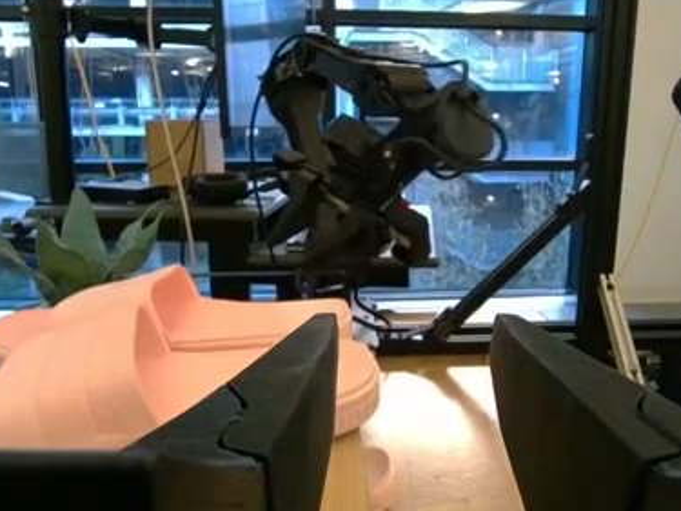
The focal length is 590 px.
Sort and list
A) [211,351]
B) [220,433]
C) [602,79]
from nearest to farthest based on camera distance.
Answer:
[220,433]
[211,351]
[602,79]

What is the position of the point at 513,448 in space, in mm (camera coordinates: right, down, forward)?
(27, 31, 93)

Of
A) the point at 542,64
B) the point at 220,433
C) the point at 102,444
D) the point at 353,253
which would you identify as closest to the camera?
the point at 220,433

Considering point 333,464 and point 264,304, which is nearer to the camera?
point 333,464

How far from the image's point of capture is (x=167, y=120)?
46.74 inches

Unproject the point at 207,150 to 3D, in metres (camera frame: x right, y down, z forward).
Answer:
(-0.277, -0.222, 1.243)

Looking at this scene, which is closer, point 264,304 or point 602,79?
point 264,304

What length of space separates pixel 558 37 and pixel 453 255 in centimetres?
134.0

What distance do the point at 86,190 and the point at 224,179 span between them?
27.8 cm

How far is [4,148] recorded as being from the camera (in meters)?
2.485

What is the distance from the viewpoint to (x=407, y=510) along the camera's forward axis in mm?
481

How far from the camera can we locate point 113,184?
1176 mm

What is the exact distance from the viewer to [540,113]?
126.98 inches

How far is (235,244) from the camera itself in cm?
104.3

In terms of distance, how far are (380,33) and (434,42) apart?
12.03 inches

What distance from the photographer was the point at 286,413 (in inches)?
2.69

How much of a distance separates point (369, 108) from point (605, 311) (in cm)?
41.4

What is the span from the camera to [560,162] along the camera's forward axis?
327.0 centimetres

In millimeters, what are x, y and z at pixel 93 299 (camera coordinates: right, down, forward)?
(-159, 28, 387)

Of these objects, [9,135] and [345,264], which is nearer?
[345,264]

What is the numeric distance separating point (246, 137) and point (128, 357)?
0.788 meters

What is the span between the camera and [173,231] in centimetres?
106.7

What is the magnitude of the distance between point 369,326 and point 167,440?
757mm
